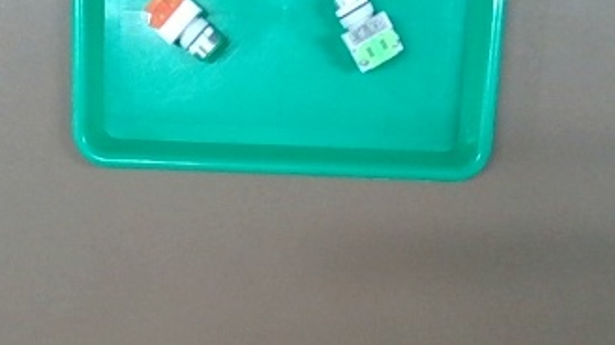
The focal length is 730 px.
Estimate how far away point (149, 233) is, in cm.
62.6
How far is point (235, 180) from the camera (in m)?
0.615
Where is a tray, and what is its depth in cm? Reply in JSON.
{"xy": [284, 139], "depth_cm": 60.8}
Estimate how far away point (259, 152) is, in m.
0.601
